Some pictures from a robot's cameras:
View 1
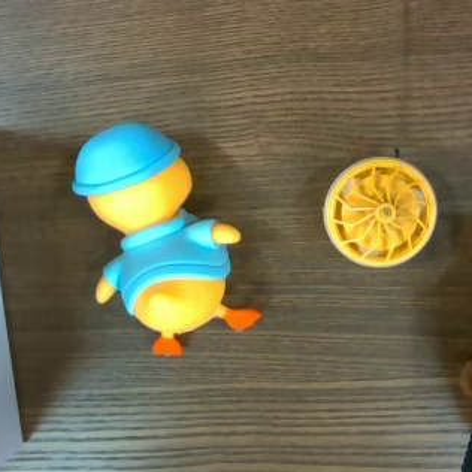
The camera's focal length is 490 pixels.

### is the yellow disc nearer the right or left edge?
right

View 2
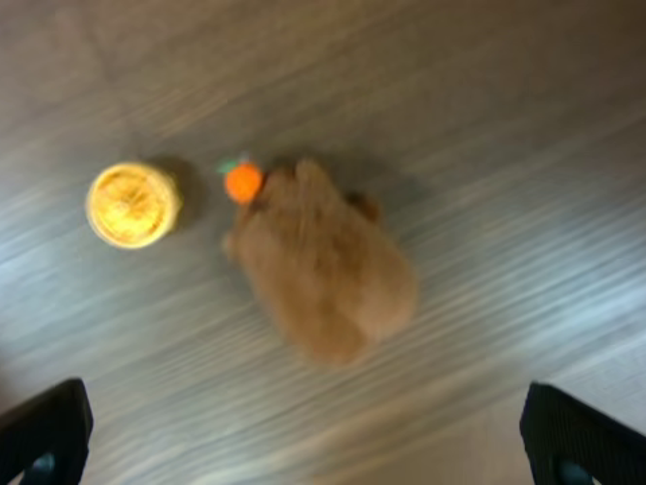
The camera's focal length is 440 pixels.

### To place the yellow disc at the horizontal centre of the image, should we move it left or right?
right

